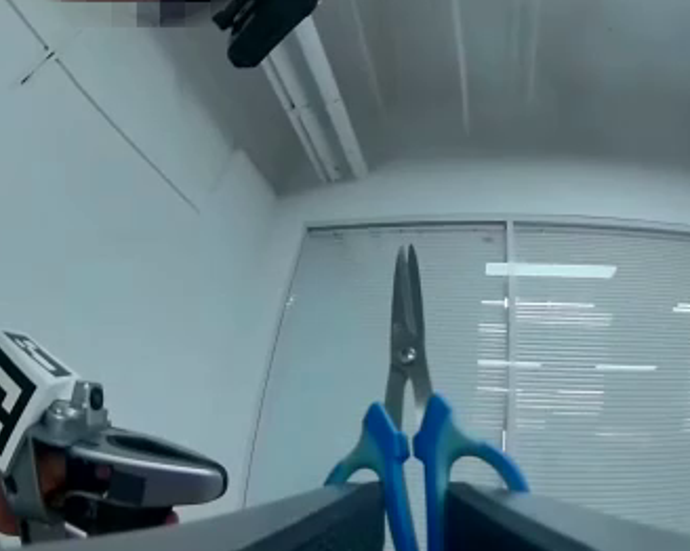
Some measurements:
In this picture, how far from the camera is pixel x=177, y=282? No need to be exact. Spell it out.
one hundred thirty-one centimetres

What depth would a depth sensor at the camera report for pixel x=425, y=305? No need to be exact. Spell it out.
one hundred thirty-two centimetres

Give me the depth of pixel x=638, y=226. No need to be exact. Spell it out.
one hundred ten centimetres

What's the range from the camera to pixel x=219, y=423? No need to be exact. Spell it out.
one hundred thirty-four centimetres

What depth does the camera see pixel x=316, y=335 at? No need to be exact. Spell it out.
one hundred forty-two centimetres

